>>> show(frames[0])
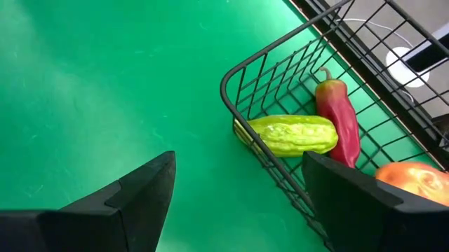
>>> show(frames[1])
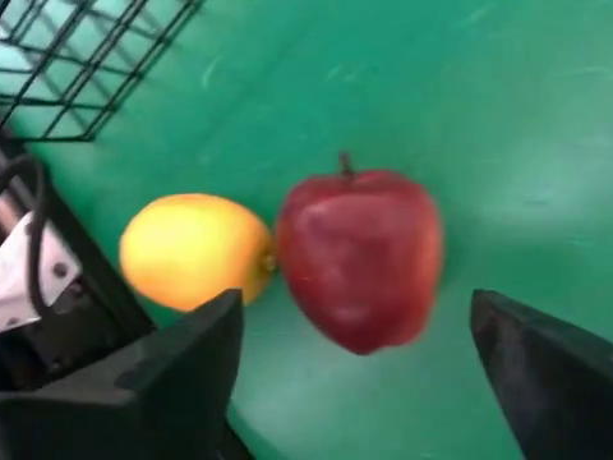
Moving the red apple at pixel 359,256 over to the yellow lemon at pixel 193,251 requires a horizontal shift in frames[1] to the left.
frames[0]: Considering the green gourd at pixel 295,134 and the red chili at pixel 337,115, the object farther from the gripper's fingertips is the red chili.
